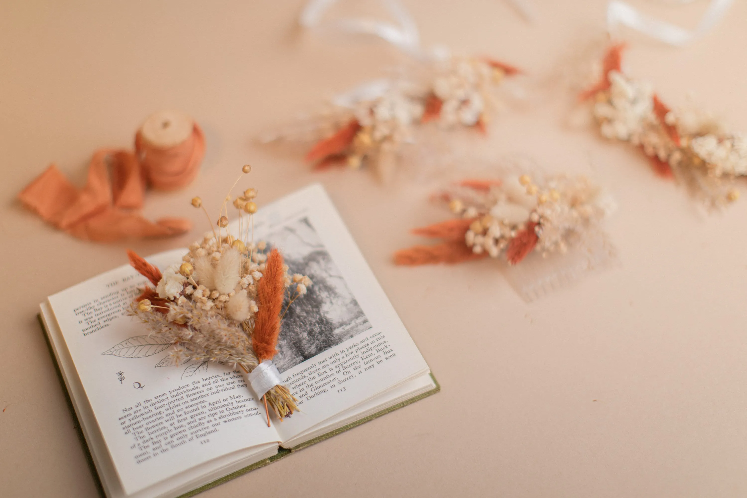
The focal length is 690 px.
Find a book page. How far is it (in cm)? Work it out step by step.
Position in the image: (332, 315)
Edge pixels: (303, 190), (355, 404)
Size in the image = sqrt((355 - 303)^2 + (404 - 190)^2) = 220 px
Actual size: about 12.5 cm
Distance = focal length * actual size / size in the image = 690 * 12.5 / 220 = 39.2 cm
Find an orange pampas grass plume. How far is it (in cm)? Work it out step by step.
Position in the image: (268, 307)
Edge pixels: (262, 360), (276, 248)
Size in the image = sqrt((276 - 262)^2 + (360 - 248)^2) = 113 px
Actual size: about 6.0 cm
Distance = focal length * actual size / size in the image = 690 * 6.0 / 113 = 36.6 cm
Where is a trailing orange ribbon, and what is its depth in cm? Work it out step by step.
Position in the image: (116, 190)
Edge pixels: (39, 214), (199, 165)
Size in the image = sqrt((199 - 39)^2 + (214 - 165)^2) = 167 px
Actual size: about 10.2 cm
Distance = focal length * actual size / size in the image = 690 * 10.2 / 167 = 42.1 cm
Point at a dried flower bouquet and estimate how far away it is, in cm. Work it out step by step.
Position in the image: (222, 300)
Edge pixels: (193, 199), (280, 416)
Size in the image = sqrt((280 - 193)^2 + (416 - 199)^2) = 234 px
Actual size: about 12.3 cm
Distance = focal length * actual size / size in the image = 690 * 12.3 / 234 = 36.3 cm
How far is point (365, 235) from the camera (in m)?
0.43
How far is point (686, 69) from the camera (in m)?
0.49
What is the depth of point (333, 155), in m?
0.46
